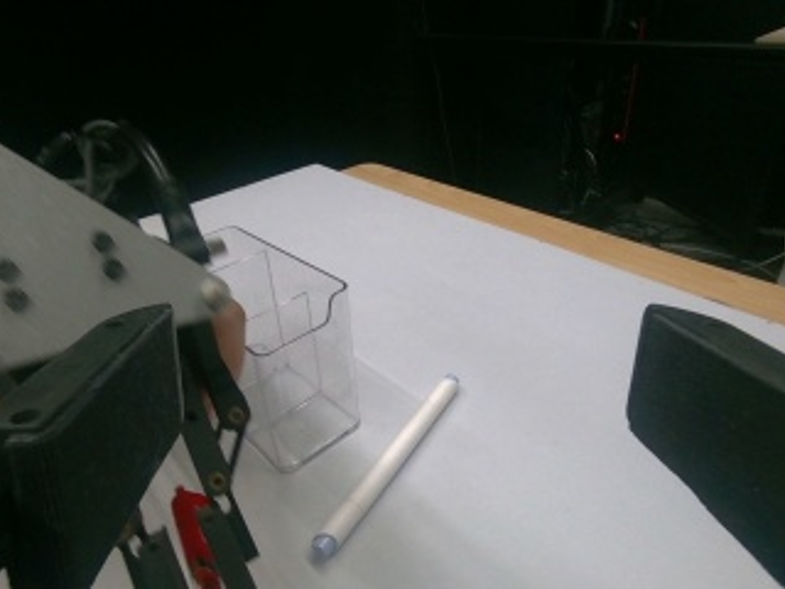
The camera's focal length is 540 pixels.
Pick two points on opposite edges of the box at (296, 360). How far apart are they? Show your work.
Real size ~ 12.9 cm
Opposite edges: (272, 246), (317, 452)
Size in the image = sqrt((317 - 272)**2 + (452 - 246)**2) = 211 px
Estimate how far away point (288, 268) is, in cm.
33.1
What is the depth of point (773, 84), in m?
1.50
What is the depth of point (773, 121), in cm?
151.9
